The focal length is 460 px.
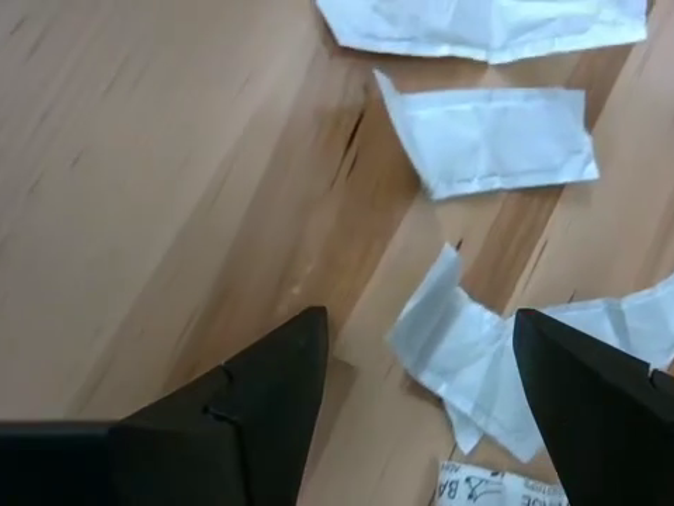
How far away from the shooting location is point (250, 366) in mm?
77

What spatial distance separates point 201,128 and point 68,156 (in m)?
0.024

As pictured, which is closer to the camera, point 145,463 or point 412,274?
point 145,463

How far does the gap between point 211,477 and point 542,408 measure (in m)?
0.066

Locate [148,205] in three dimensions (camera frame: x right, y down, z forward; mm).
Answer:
(-37, -9, 93)

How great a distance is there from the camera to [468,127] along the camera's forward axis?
0.379 ft

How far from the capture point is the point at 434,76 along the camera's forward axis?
0.114 m

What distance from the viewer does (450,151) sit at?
4.49 inches

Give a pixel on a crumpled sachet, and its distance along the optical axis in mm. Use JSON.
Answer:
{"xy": [492, 350], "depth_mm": 123}

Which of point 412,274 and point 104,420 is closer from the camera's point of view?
point 104,420

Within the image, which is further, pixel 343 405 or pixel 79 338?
pixel 343 405

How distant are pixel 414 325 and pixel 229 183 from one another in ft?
0.189

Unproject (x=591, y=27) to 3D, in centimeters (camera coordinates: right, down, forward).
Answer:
(6.4, -5.7, 10.9)

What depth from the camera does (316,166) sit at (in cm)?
10.5

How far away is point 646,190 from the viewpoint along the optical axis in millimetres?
150

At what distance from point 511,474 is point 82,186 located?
0.449 ft

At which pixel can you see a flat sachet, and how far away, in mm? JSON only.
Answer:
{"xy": [486, 138], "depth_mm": 119}

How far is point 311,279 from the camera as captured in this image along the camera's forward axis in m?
0.106

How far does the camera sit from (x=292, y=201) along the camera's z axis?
4.08 inches
